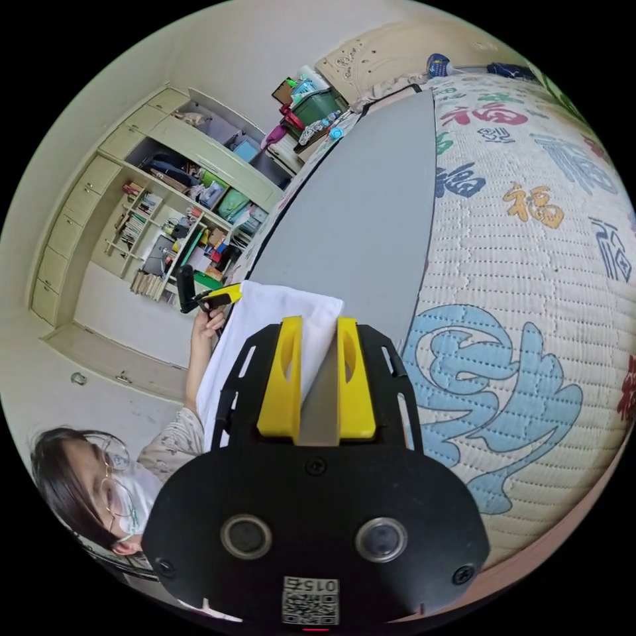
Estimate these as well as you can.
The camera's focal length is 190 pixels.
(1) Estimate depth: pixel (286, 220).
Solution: Around 66.9 cm.
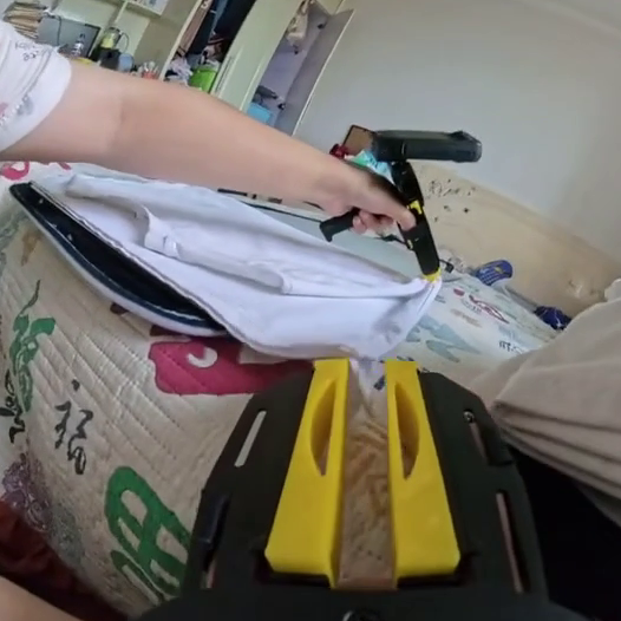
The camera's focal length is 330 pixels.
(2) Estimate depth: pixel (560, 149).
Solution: Around 261.9 cm.
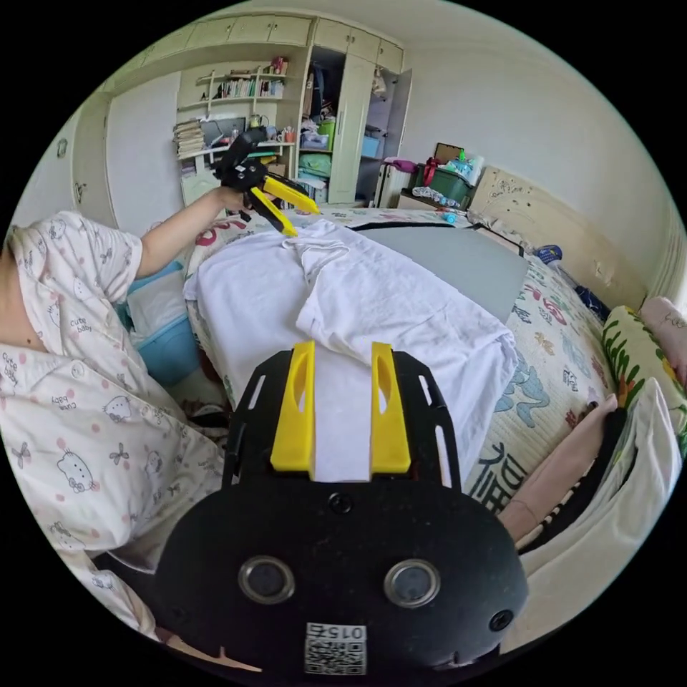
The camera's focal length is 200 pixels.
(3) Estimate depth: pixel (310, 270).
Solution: Around 44.7 cm.
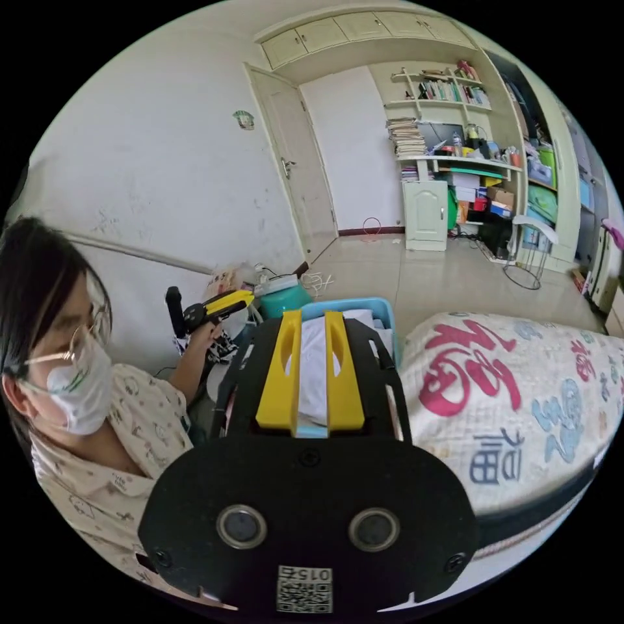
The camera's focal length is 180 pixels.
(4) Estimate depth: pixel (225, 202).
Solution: Around 125.8 cm.
